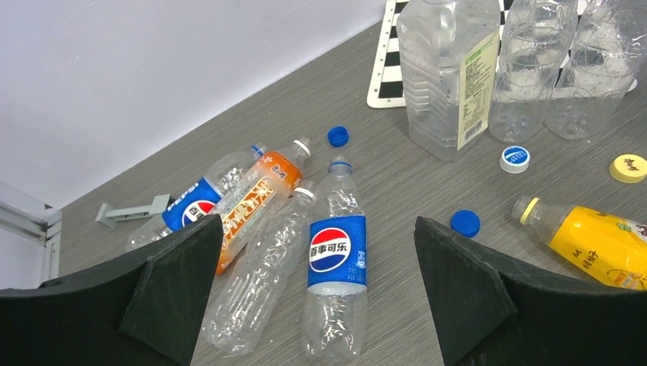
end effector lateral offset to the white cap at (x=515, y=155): right 22.8cm
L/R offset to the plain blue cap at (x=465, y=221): right 16.0cm
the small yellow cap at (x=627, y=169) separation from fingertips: 37.7cm
